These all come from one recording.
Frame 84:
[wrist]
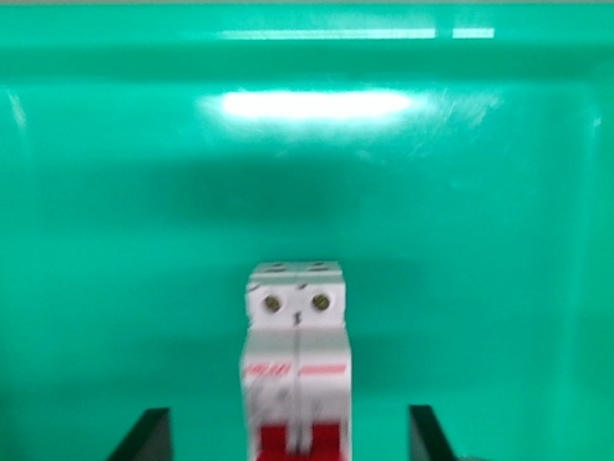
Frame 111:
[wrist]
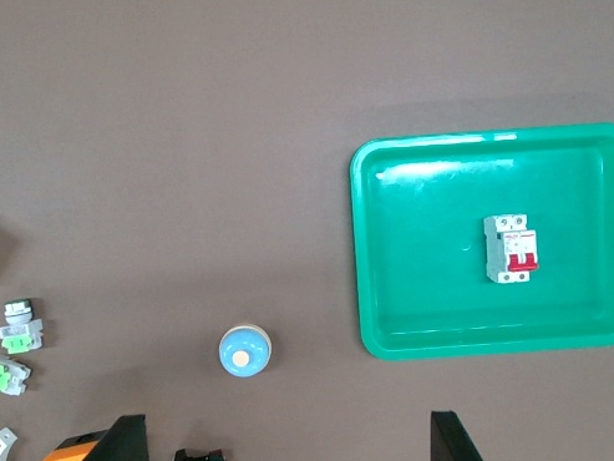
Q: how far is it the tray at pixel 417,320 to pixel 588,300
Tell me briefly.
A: Roughly 215 millimetres in a straight line.
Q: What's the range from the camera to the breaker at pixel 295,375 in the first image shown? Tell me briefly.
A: Depth: 161 millimetres.
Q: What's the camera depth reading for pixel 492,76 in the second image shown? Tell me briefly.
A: 575 millimetres from the camera.
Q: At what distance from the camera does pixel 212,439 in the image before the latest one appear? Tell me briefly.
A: The depth is 235 millimetres.
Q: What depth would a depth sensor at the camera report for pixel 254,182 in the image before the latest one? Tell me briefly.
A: Pixel 254,182 in the image before the latest one sits about 211 millimetres away.
